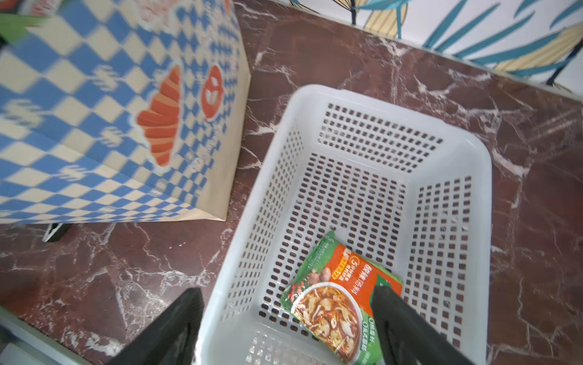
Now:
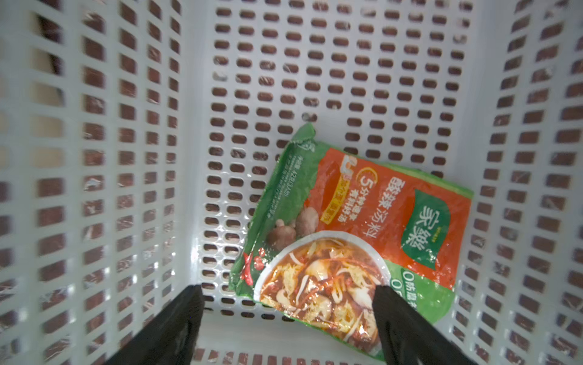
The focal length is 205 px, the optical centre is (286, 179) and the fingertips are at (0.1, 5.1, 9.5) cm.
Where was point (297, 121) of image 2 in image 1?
[327, 228]
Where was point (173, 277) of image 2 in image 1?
[254, 293]
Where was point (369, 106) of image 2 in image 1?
[359, 230]
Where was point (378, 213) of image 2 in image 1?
[358, 281]
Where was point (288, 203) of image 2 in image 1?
[319, 263]
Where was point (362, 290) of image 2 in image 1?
[346, 323]
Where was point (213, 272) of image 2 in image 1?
[272, 292]
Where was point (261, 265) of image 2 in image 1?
[300, 291]
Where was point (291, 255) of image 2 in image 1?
[315, 290]
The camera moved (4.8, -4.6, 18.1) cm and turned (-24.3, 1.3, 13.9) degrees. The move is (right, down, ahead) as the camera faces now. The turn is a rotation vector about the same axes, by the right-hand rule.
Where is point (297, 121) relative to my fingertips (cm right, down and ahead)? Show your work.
In image 1: (327, 228)
Lens distortion: small
Without the rotation = (327, 228) rotated by (24.3, -1.3, -13.9) degrees = (322, 130)
Shift in x = 322 - 297 = 25 px
Pixels from centre = 322 - 286 = 36 px
Depth = (focal length × move right - pixels from centre × move ahead) / shift = (205 × 4.8 - 36 × 18.1) / 25 = (984 - 651.6) / 25 = 332.4 / 25 = 13.3 cm
Right of the camera ≈ 0.7 cm
Down from the camera ≈ -3.5 cm
Offset = (right, down, depth) - fingertips = (0.7, -3.5, 13.3) - (0.1, 5.1, 9.5) = (0.6, -8.6, 3.8) cm
Would the fingertips close on that exact spot? no
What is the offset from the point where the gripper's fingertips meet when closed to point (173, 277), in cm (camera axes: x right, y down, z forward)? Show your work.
In image 1: (254, 293)
Lens distortion: small
Without the rotation = (254, 293) rotated by (24.3, -1.3, -13.9) degrees = (269, 201)
Shift in x = 269 - 173 = 96 px
Pixels from centre = 269 - 286 = -17 px
Depth = (focal length × move right - pixels from centre × move ahead) / shift = (205 × 4.8 - (-17) × 18.1) / 96 = (984 - (-307.7)) / 96 = 1291.7 / 96 = 13.5 cm
Right of the camera ≈ -7.5 cm
Down from the camera ≈ 6.0 cm
Offset = (right, down, depth) - fingertips = (-7.5, 6.0, 13.5) - (0.1, 5.1, 9.5) = (-7.6, 0.9, 4.0) cm
Would the fingertips close on that exact spot? no
